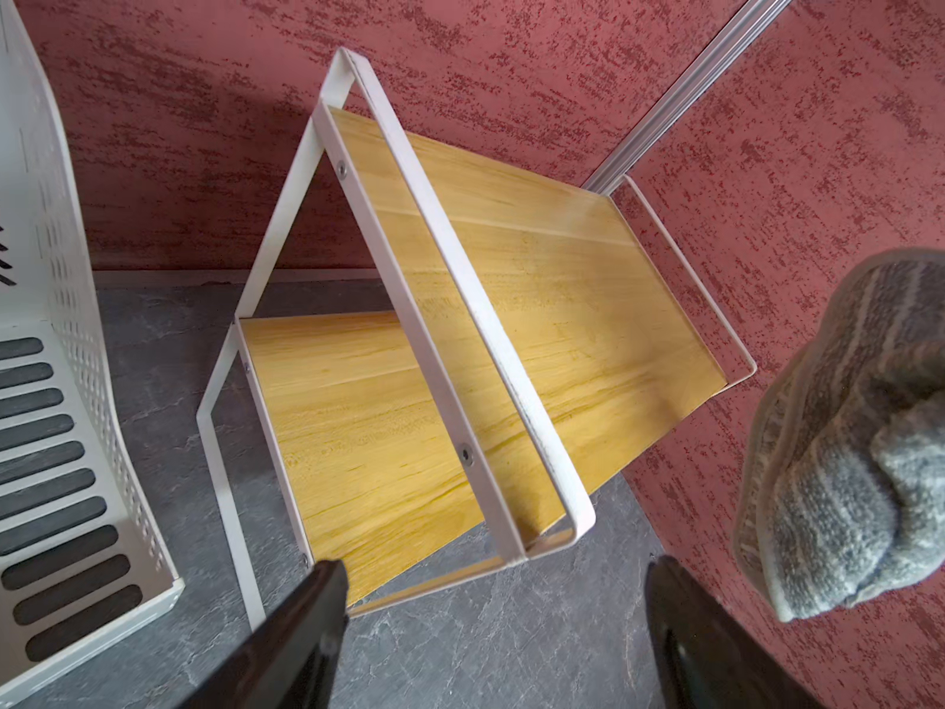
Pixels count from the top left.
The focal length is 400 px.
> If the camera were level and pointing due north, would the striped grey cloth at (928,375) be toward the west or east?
east
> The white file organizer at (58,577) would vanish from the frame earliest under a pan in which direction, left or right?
right
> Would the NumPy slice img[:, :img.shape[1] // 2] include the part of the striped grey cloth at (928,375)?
no
